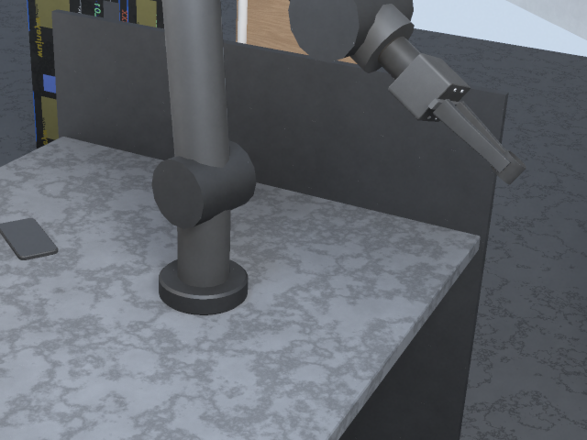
What margin of depth does the phone at (x=27, y=239) have over the cap at (x=511, y=168)? Roughly is fine. Answer: 0.6 metres
Could you check if point (x=584, y=263) is closer to the camera than 4.4 metres? True or false? Answer: true
Tell me the distance from the camera to point (x=192, y=284). Roughly is fine. Answer: 1.6 metres
How much distance lies between the cap at (x=511, y=168) and the phone at (x=27, y=239), point to point? Roughly is fine. Answer: 0.9 metres
dist point (x=126, y=25) to point (x=200, y=255)? Roughly is fine. Answer: 0.7 metres
Which is farther from the spot the photo was taken from, point (x=467, y=128) or point (x=126, y=25)? Answer: point (x=126, y=25)
